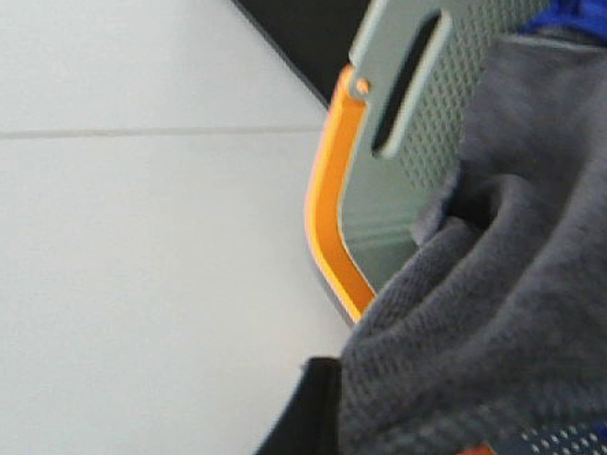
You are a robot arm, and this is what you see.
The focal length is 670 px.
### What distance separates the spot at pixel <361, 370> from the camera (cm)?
10.9cm

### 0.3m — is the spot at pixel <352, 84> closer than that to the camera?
no

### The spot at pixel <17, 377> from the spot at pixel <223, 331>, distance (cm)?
12.4cm

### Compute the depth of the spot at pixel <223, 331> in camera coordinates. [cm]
44.4cm

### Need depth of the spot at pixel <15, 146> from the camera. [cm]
51.6cm

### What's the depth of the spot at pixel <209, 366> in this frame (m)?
0.418m

